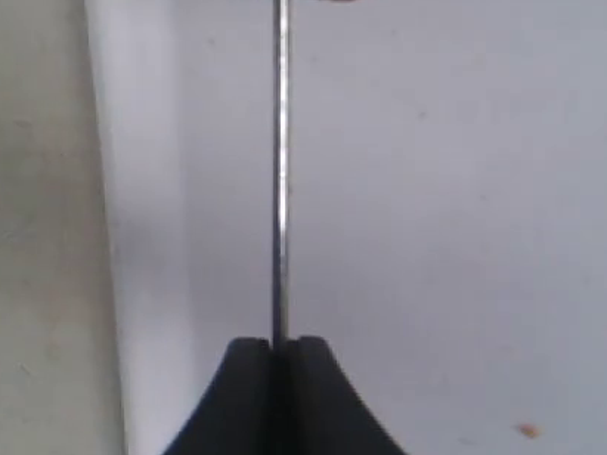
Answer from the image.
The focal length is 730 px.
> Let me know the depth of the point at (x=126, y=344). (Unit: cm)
19.9 cm.
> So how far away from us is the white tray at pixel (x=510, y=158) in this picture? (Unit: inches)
5.1 in.
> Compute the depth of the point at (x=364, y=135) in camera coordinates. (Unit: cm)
14.2 cm.
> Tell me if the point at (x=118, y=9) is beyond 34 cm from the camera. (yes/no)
No.
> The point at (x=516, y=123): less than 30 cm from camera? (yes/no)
Yes.
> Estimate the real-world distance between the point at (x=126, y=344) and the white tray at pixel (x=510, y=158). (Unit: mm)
118 mm.
